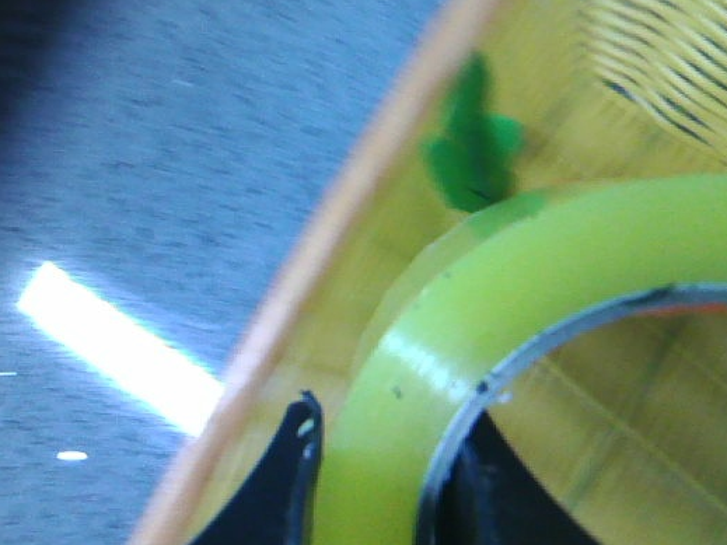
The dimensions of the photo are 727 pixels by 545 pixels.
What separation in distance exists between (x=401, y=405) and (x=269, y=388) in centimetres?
12.0

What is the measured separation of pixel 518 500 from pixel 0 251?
269mm

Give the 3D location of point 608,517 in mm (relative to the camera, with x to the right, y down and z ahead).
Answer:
(87, 87, 247)

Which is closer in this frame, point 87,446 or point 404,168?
point 404,168

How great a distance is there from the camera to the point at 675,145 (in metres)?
0.25

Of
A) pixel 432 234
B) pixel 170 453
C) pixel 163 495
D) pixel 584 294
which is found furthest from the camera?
pixel 170 453

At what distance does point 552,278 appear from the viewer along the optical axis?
89 mm

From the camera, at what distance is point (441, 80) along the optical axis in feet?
0.68

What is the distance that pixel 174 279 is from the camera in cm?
27.8

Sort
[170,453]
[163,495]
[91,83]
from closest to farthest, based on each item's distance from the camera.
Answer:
1. [163,495]
2. [170,453]
3. [91,83]

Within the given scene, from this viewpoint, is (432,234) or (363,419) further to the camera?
(432,234)

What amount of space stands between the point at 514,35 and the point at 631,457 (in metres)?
0.15

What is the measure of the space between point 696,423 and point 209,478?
169 millimetres

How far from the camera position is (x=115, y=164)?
0.29 meters

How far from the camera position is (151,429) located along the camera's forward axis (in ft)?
0.89

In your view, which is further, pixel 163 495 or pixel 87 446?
pixel 87 446

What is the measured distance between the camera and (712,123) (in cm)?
24.4

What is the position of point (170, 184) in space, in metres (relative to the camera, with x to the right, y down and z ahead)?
(-0.080, -0.036, 0.283)

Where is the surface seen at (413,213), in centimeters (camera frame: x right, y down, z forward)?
(1.6, -1.9, 22.0)

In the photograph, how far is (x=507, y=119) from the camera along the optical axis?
0.23m

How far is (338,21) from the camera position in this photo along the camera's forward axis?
0.925ft

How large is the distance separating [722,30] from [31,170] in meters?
0.27

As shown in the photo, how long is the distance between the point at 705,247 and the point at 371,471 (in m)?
0.05
